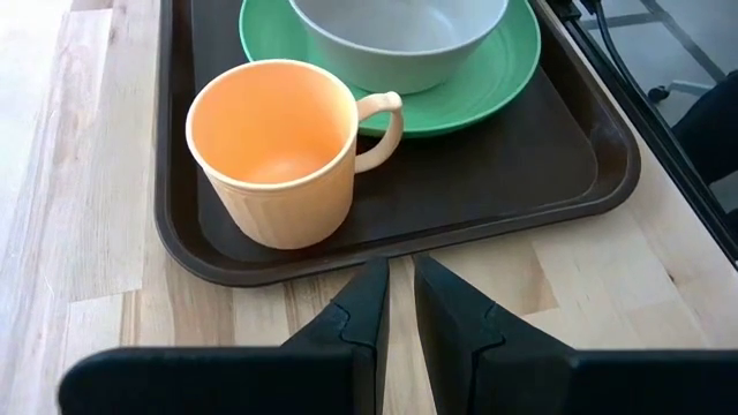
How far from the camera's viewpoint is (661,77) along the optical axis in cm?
168.3

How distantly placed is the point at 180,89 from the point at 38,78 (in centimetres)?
13.1

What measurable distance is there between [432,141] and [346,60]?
0.298ft

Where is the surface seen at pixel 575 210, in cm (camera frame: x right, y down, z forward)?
(14.2, 0.0, 25.8)

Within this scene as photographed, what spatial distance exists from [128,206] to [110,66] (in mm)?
152

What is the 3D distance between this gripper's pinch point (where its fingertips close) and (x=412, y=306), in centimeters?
13.3

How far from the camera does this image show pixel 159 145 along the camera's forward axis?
26.0 cm

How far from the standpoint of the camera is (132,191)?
265 millimetres

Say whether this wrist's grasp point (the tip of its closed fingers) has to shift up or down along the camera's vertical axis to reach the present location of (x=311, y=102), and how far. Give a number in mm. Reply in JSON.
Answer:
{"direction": "up", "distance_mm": 84}

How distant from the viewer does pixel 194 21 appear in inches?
13.86

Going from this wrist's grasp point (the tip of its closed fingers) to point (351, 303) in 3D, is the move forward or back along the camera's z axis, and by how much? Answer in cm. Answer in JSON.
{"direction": "back", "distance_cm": 3.5}

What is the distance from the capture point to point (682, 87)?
157.9cm

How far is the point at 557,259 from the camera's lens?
0.257 m

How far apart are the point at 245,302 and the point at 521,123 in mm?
257

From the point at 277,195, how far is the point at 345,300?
0.383 ft

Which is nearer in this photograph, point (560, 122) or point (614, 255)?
point (614, 255)

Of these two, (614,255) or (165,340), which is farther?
(614,255)

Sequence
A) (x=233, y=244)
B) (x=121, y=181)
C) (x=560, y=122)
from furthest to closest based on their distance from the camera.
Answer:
(x=560, y=122)
(x=121, y=181)
(x=233, y=244)

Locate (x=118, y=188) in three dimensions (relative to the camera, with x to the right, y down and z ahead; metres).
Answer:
(-0.182, -0.016, 0.266)

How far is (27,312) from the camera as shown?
22.2 centimetres

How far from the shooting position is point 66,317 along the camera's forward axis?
222 millimetres

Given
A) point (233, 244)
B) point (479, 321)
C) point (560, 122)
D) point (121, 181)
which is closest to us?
point (479, 321)

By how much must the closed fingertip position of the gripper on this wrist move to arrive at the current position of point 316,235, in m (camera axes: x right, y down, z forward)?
(-0.045, -0.003, 0.128)

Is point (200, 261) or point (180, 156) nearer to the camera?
point (200, 261)

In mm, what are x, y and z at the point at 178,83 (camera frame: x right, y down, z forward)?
(-155, -102, 297)

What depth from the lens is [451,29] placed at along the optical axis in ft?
1.068

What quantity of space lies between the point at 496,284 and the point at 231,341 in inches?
6.70
